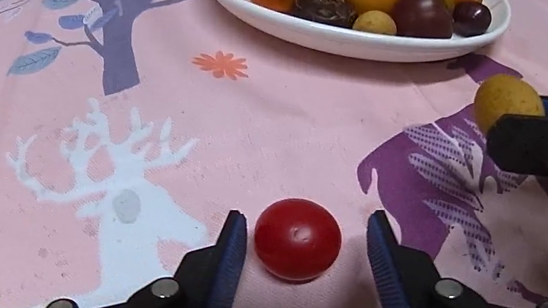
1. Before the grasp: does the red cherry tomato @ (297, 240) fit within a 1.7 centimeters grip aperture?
nope
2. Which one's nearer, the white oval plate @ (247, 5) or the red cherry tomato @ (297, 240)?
The red cherry tomato is closer.
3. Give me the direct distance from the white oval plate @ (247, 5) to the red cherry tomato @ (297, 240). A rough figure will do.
Approximately 13 centimeters.
